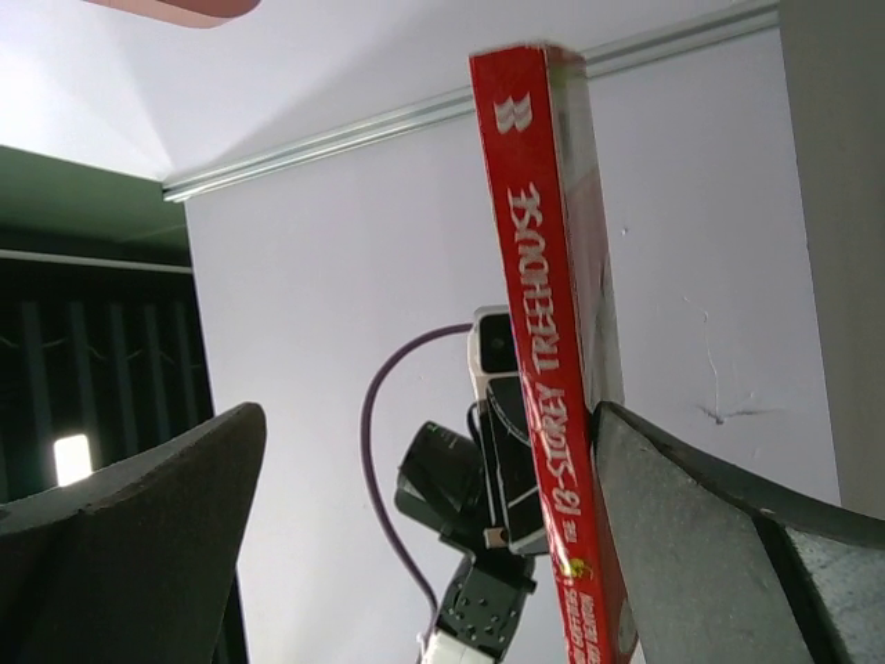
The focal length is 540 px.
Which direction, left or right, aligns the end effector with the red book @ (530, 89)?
Right.

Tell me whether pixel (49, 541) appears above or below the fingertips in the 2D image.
Below.

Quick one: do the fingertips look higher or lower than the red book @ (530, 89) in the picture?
Lower.

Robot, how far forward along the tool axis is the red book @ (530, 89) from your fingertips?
2.8 cm.

